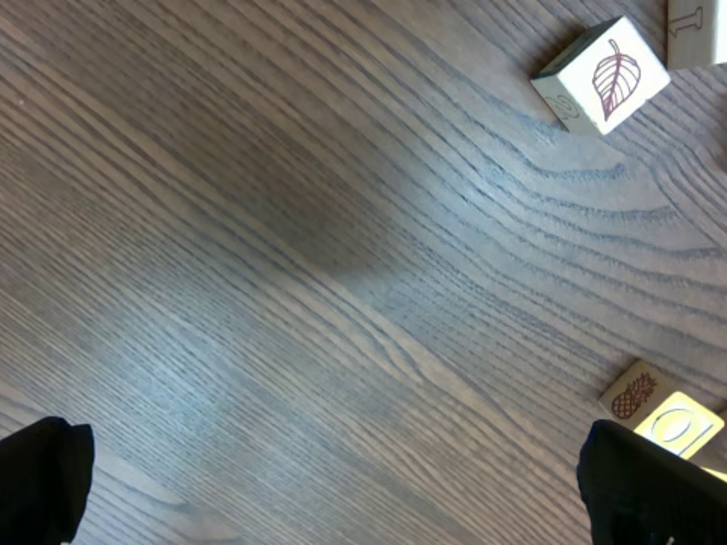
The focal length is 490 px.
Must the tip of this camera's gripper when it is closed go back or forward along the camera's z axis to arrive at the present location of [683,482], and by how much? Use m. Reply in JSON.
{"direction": "back", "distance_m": 0.022}

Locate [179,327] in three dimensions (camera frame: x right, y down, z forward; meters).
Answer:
(-0.094, 0.028, 0.244)

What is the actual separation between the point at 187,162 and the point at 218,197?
21mm

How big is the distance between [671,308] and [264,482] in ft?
0.748

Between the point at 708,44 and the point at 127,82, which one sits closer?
the point at 708,44

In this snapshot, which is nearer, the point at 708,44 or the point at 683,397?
the point at 708,44

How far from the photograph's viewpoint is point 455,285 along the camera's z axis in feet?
0.793

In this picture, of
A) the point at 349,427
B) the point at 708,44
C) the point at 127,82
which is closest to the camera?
the point at 708,44

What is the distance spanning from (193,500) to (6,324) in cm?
14.2

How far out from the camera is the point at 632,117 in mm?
222

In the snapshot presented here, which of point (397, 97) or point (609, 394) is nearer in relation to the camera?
point (397, 97)

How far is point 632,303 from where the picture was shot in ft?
0.810

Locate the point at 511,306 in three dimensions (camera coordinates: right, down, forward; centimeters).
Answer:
(7.1, 1.6, 24.6)

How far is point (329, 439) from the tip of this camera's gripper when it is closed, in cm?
18.0

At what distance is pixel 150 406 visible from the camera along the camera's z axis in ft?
0.842

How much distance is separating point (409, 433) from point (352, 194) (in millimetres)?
131

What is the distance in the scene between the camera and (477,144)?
222 millimetres

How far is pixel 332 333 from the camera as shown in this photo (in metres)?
0.247

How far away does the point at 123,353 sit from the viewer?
24.7 cm

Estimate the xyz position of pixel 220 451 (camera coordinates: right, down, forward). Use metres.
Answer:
(-0.080, 0.100, 0.266)

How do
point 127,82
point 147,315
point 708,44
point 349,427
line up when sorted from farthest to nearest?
1. point 349,427
2. point 147,315
3. point 127,82
4. point 708,44

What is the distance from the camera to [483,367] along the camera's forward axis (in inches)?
10.03

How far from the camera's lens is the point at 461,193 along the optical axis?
22.8 centimetres

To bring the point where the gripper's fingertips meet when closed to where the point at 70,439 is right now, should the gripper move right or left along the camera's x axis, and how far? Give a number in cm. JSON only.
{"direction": "left", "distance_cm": 4.4}

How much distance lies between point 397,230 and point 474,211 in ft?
0.118

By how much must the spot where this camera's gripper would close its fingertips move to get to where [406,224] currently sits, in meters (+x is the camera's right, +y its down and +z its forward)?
(0.030, -0.056, 0.137)

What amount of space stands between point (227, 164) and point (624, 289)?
0.196 metres
